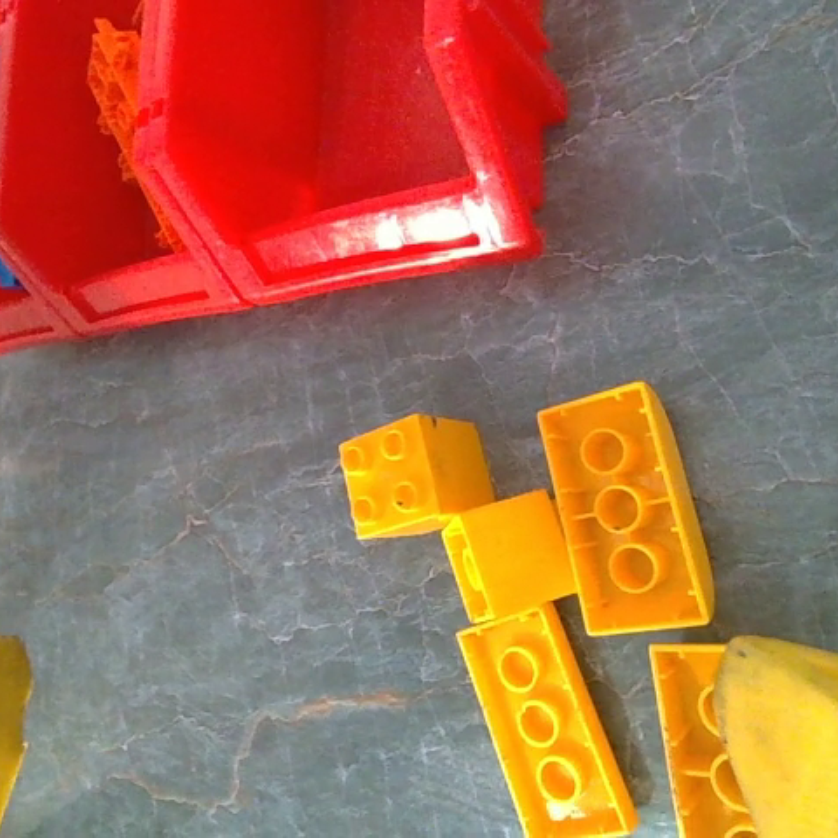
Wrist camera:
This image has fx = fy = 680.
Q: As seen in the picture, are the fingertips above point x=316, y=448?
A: No.
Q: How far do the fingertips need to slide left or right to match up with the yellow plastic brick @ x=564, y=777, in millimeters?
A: Right 56 mm.
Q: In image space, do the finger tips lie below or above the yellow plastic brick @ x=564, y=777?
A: Above.
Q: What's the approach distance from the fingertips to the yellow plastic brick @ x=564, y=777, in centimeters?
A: About 6.3 cm.
